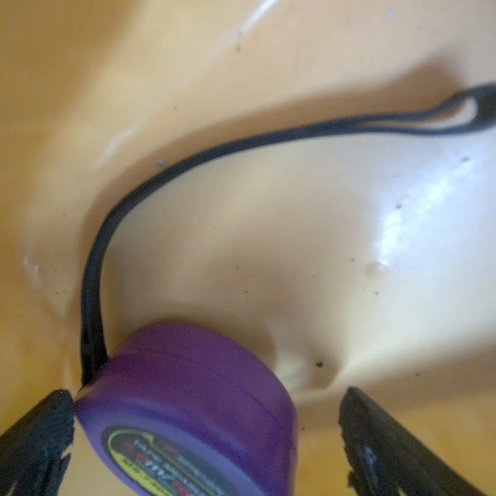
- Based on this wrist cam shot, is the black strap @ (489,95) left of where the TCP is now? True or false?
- False
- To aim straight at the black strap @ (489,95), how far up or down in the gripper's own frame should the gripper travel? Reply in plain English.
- The TCP, moving up or down in the tool frame to center on the black strap @ (489,95), needs to go 0.09 meters up.
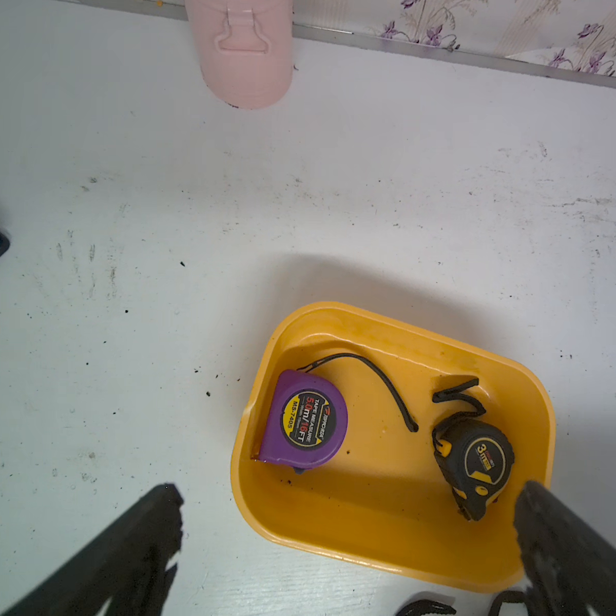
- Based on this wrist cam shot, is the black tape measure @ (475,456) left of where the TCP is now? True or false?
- False
